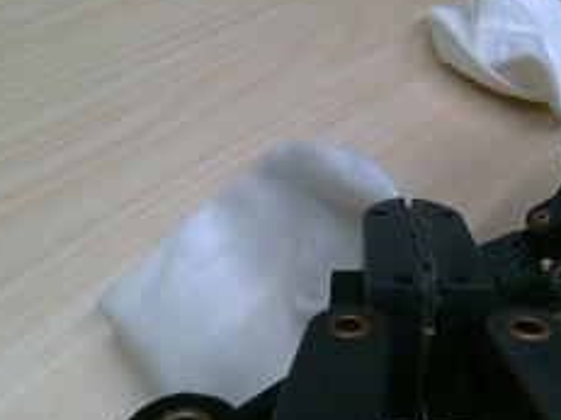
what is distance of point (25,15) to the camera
0.259 m from the camera.
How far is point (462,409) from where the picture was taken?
Roughly 0.071 m from the viewpoint.
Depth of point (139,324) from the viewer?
0.162 m, roughly.
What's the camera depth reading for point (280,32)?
It's 0.266 m away.
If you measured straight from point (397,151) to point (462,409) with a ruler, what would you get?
I'd say 0.162 m.
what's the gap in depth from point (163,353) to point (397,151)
Approximately 0.066 m.
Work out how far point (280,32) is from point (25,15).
0.114 m or so.
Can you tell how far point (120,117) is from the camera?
Approximately 0.224 m.
